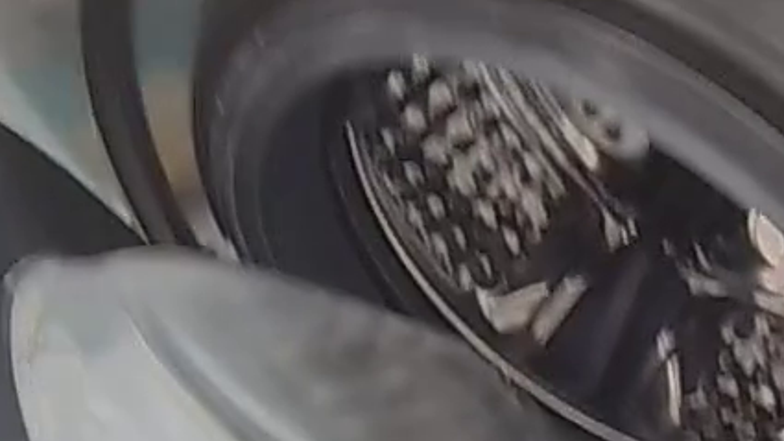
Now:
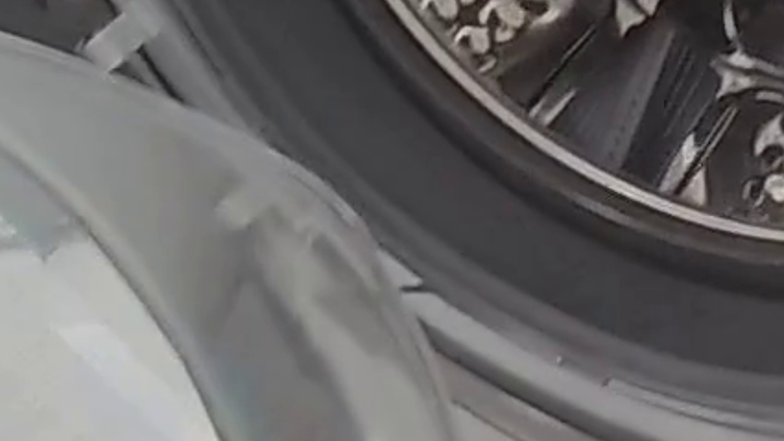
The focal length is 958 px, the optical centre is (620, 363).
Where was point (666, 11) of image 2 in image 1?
[646, 222]
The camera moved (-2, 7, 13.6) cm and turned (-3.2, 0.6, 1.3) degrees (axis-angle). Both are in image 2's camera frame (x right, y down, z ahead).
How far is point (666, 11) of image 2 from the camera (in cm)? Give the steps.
Same point in image 1: (646, 222)
Lens distortion: too large to triangulate
Depth ≈ 56.2 cm
